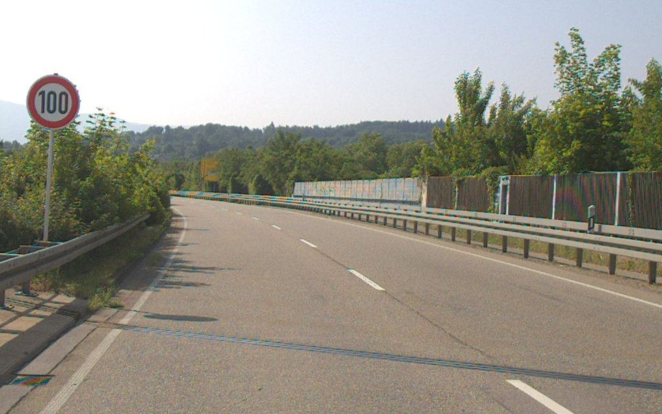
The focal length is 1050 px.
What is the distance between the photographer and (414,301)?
50.3 ft

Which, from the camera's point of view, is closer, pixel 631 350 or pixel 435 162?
pixel 631 350

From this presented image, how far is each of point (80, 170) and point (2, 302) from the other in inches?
260

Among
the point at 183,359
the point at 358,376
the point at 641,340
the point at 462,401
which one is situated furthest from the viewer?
the point at 641,340

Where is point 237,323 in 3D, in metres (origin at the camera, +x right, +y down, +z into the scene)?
(-1.13, 1.34, 12.63)

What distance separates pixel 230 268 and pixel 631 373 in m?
12.5

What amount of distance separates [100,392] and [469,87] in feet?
157

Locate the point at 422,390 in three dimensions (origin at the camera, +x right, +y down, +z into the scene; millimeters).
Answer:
(725, 1396, 8462)

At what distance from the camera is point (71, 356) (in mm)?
9930

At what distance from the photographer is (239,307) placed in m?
14.4

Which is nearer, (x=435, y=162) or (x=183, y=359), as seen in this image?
(x=183, y=359)

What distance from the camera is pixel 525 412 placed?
25.4 ft

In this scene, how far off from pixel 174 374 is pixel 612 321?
6575mm

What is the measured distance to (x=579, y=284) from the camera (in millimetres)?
18177

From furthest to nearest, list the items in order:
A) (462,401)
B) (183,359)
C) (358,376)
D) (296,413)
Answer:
1. (183,359)
2. (358,376)
3. (462,401)
4. (296,413)

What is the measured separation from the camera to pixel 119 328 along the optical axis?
39.4ft

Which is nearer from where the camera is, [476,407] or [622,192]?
[476,407]

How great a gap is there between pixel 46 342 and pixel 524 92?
36.0 m

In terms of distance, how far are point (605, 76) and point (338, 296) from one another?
1837 centimetres

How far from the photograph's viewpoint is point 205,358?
980 cm

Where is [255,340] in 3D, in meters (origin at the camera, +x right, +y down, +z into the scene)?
(-0.81, 1.36, 11.24)

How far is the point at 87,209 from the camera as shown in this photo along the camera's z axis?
1829 centimetres

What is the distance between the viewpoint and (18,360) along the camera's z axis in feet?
29.7
